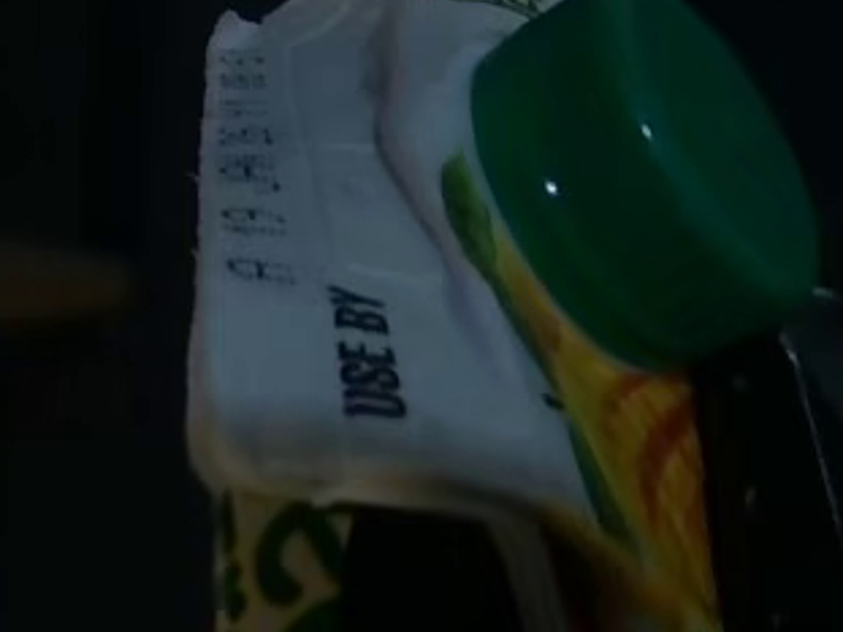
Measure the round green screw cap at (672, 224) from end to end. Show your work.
Physical size: about 2.6 cm
Edges: (543, 14), (743, 340)
Size in the image = sqrt((743 - 543)^2 + (340 - 14)^2) = 382 px
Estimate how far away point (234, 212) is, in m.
0.072
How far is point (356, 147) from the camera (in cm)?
7.8
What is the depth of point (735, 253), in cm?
7.1
